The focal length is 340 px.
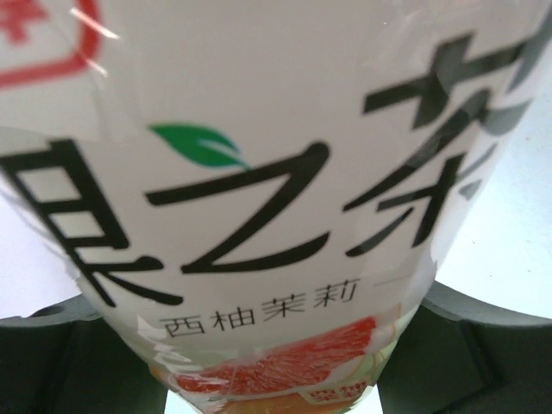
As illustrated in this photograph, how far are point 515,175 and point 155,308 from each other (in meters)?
0.27

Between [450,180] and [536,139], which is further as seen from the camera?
[536,139]

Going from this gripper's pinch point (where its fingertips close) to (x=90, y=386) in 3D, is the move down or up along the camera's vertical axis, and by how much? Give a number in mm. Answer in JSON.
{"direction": "down", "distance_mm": 20}

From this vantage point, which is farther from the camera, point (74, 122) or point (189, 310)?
point (189, 310)

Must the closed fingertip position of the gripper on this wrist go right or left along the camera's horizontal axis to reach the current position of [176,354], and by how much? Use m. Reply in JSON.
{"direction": "left", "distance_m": 0.020}

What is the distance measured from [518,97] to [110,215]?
6.3 centimetres

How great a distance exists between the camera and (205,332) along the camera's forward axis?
0.216ft

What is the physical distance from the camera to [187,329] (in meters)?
0.07

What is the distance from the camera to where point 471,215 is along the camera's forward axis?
255 mm

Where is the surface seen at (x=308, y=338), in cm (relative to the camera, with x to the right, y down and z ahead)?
(0.6, 2.6, 6.9)

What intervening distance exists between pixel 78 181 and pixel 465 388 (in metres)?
0.08

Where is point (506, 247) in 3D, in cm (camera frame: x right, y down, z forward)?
(16.6, 2.8, 24.3)

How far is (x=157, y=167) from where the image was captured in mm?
45

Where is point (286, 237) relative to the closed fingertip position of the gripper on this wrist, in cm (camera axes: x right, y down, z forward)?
(0.3, -1.3, -9.6)

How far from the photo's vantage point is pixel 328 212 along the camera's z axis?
0.05m

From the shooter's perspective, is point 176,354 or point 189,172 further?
point 176,354

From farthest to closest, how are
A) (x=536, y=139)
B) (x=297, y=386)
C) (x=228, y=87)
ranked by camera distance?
(x=536, y=139)
(x=297, y=386)
(x=228, y=87)

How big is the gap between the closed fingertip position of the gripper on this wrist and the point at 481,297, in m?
0.19

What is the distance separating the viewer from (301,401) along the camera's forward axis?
0.09 meters

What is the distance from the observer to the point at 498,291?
0.805 feet

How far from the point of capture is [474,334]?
60mm

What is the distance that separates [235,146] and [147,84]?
0.042ft

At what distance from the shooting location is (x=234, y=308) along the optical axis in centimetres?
6.2

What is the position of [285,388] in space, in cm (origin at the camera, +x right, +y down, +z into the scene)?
(0.2, 4.4, 8.2)

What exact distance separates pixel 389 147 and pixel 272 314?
0.04m

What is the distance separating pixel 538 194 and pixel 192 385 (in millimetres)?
258

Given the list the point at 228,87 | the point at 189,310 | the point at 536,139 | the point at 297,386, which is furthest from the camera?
the point at 536,139
